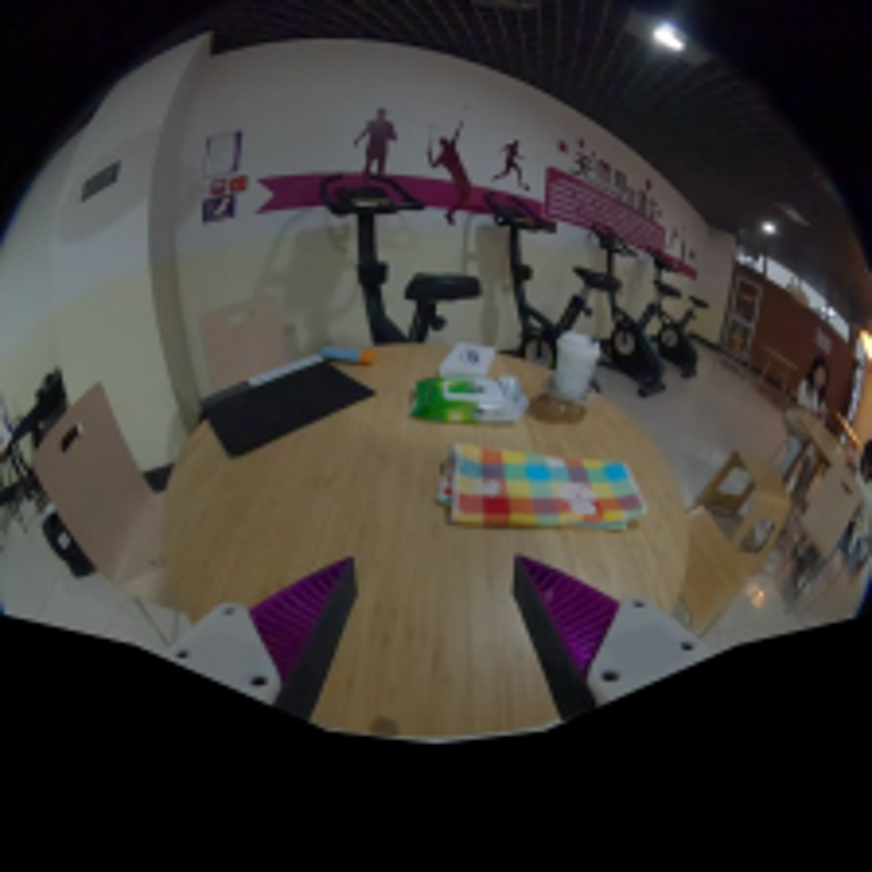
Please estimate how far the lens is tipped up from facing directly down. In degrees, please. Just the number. 55
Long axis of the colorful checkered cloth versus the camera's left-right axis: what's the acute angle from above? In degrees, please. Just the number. 4
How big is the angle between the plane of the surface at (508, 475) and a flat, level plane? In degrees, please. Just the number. 2
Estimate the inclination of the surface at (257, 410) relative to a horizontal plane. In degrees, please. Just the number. 4
